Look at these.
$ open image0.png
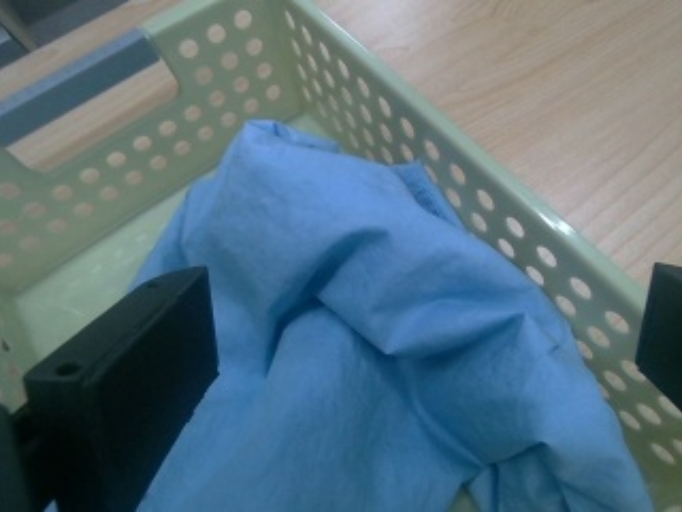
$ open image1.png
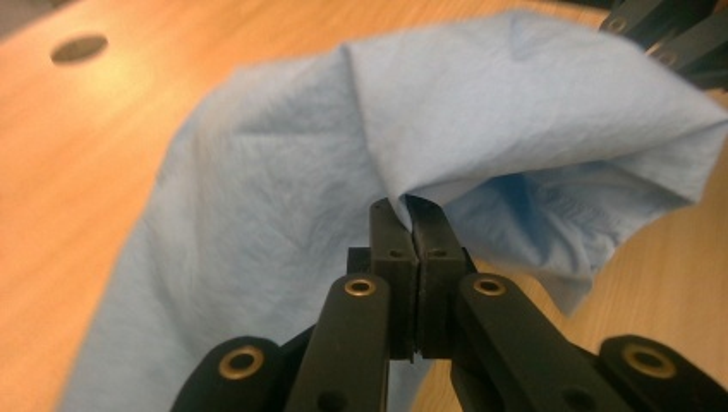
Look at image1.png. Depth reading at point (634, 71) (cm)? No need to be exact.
10 centimetres
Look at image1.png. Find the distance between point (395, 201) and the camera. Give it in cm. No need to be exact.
10 centimetres
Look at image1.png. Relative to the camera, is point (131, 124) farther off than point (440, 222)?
yes
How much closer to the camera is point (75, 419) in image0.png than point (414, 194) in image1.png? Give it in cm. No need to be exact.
5 centimetres
